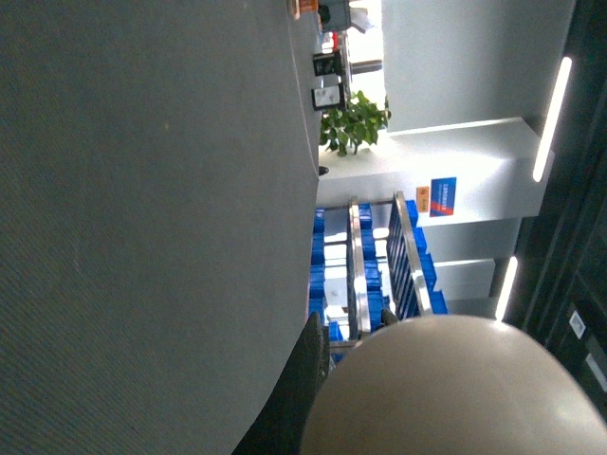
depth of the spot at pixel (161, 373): 29 cm
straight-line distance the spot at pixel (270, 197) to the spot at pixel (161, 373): 45 cm
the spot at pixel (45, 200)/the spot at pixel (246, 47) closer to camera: The spot at pixel (45, 200)
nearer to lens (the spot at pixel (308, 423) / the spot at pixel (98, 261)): The spot at pixel (308, 423)
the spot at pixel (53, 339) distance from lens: 19 cm
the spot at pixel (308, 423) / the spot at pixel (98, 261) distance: 20 cm
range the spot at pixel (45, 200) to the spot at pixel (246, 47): 50 cm
